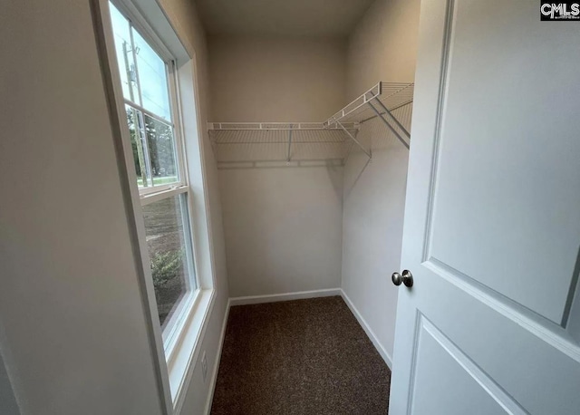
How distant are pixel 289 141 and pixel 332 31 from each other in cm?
96

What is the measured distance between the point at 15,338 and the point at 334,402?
5.23ft

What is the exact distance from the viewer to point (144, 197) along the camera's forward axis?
3.05ft

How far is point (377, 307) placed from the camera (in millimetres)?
1737

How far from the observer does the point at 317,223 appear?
231 cm

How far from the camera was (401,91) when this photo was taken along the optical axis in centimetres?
117

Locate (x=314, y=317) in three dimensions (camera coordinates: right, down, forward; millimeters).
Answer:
(225, 1030, 2133)

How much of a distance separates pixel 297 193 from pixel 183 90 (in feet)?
4.07

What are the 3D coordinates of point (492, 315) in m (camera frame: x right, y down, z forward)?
(0.52, 0.28, 0.58)

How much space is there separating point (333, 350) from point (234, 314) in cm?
98

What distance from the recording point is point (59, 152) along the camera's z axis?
16.2 inches

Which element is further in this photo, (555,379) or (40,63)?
(555,379)

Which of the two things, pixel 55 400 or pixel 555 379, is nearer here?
pixel 55 400

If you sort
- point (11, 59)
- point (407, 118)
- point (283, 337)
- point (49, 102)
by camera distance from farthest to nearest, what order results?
point (283, 337), point (407, 118), point (49, 102), point (11, 59)

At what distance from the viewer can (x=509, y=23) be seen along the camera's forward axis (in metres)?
0.52

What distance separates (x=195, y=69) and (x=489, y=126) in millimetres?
1533

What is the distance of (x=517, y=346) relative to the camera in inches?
21.0

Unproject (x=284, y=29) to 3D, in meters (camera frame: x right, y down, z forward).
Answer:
(-0.05, -1.45, 1.85)

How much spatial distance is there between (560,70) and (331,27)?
6.10 ft

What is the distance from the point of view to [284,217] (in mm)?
2246

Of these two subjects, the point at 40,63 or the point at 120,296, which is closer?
the point at 40,63

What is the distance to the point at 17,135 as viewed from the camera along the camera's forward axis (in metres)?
0.33

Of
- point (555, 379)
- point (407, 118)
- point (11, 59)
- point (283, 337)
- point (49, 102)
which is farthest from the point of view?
point (283, 337)
